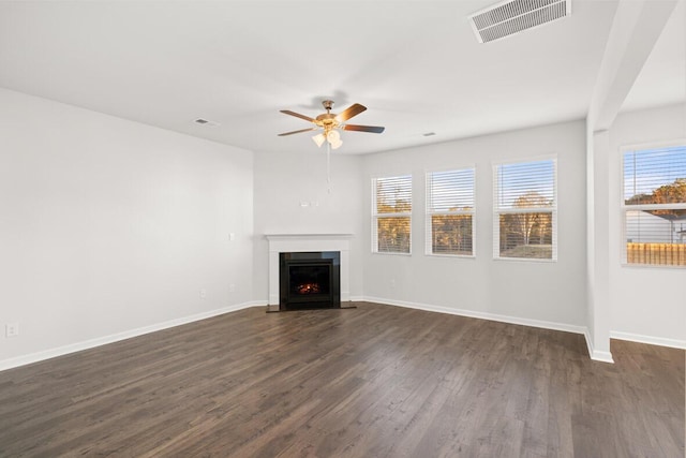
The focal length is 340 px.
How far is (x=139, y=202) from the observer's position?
4355 millimetres

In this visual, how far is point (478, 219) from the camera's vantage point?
508 centimetres

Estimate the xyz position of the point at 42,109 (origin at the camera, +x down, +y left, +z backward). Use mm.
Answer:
(-1232, 3113, -3484)

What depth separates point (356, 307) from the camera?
5.76 metres

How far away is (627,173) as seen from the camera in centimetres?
402

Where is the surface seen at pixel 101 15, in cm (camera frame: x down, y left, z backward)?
(-136, 154, -214)

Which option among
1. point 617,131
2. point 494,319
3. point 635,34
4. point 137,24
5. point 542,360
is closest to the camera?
point 635,34

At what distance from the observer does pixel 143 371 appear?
10.5 ft

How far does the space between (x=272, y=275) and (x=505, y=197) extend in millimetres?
3912

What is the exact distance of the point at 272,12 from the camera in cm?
210

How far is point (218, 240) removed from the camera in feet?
17.6

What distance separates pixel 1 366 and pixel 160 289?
165 cm

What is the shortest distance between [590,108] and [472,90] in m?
1.51

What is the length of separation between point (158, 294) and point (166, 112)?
7.78 feet

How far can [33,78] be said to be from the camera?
3.03 m

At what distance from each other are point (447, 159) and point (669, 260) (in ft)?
9.65

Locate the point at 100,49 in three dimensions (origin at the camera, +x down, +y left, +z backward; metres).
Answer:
(-1.35, 1.83, -2.54)

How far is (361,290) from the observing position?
6.28 m

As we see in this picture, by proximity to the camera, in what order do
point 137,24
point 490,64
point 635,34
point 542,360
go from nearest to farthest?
1. point 635,34
2. point 137,24
3. point 490,64
4. point 542,360

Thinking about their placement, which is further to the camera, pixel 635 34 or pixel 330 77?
pixel 330 77

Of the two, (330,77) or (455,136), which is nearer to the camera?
(330,77)

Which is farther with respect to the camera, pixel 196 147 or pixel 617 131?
pixel 196 147

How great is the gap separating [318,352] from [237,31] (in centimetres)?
306
